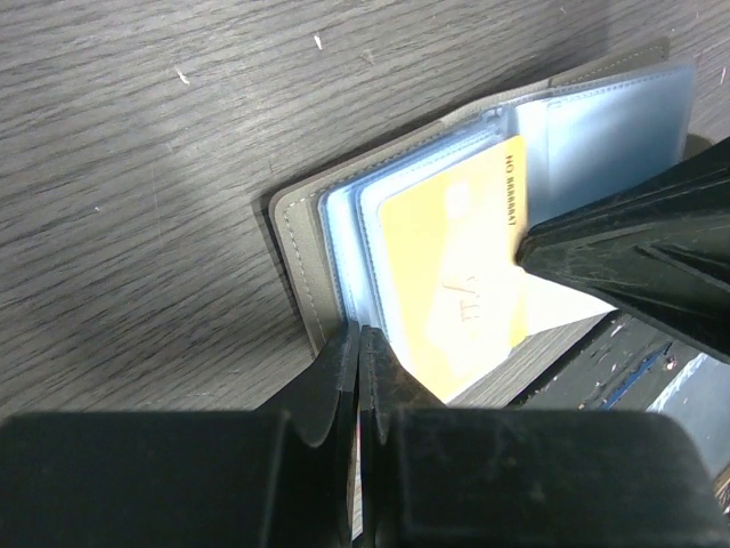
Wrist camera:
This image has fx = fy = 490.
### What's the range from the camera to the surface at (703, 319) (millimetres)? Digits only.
165

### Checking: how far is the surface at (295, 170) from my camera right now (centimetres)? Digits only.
12.7

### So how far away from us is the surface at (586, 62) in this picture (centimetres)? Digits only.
18.6

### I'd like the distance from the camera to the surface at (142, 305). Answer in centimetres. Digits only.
11.3

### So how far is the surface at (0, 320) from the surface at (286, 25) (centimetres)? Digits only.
8.8

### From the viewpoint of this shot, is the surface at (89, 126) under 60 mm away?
No

